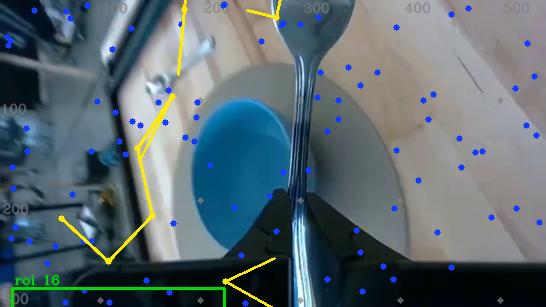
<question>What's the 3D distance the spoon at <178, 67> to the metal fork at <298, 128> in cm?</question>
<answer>~42.8 cm</answer>
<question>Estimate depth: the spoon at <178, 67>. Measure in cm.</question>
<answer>It's 47.4 cm away.</answer>
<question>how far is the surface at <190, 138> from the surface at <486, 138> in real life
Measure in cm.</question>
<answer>Estimated: 38.4 cm.</answer>
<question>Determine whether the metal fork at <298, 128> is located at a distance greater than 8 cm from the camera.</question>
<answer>yes</answer>
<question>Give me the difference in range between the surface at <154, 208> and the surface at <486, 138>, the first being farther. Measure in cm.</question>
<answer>The surface at <154, 208> sits 33.1 cm further back.</answer>
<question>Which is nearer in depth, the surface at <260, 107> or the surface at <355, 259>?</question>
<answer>It's the surface at <355, 259>.</answer>
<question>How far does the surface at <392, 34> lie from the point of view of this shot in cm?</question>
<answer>Looks like 24.0 cm.</answer>
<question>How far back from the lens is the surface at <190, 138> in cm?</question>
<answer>About 44.7 cm.</answer>
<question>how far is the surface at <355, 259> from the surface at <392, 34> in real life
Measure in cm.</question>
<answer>That's roughly 23.7 cm.</answer>
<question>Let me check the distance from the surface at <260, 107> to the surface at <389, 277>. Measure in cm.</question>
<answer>I get 21.5 cm.</answer>
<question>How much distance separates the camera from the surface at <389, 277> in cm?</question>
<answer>Close to 4.1 cm.</answer>
